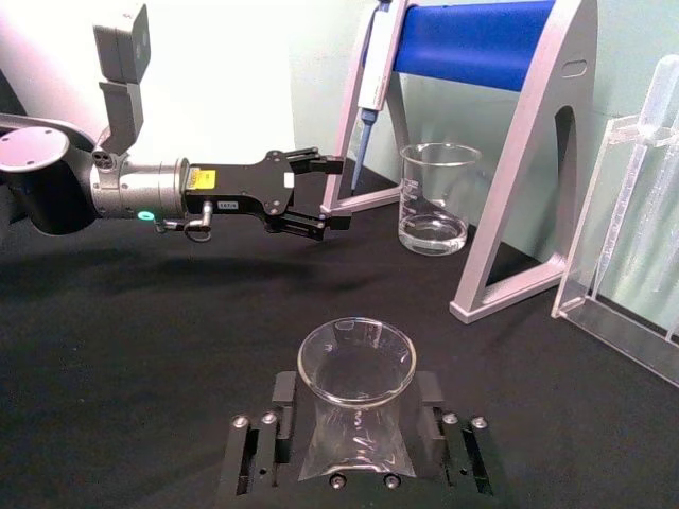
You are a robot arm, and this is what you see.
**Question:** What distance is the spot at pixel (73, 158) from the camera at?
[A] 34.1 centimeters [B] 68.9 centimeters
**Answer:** [A]

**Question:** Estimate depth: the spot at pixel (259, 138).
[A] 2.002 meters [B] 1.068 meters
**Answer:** [B]

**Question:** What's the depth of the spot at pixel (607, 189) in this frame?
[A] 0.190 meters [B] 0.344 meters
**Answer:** [B]

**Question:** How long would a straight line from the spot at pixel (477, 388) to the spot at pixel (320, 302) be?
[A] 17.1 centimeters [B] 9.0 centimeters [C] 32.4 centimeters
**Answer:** [A]

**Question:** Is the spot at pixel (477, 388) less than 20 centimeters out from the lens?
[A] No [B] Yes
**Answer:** [A]

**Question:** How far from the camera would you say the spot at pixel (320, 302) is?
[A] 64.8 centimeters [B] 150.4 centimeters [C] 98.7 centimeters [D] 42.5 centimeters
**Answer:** [D]

